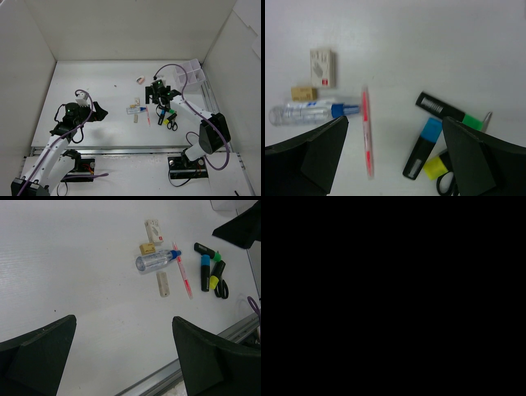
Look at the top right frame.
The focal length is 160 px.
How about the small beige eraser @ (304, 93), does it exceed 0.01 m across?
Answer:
Yep.
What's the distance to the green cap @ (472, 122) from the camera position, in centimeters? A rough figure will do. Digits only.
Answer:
24
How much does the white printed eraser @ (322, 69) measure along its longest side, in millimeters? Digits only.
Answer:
57
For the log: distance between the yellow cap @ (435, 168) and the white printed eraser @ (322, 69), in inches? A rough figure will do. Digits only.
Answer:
9
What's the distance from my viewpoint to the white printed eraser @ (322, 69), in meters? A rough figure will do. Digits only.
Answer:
0.23
